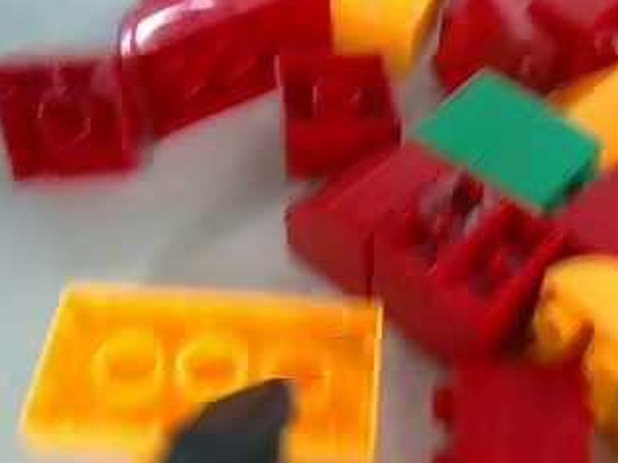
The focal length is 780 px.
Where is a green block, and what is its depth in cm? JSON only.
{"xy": [512, 138], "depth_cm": 17.3}
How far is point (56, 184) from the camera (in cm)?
19.3
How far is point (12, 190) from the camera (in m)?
0.192
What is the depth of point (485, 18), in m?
0.206
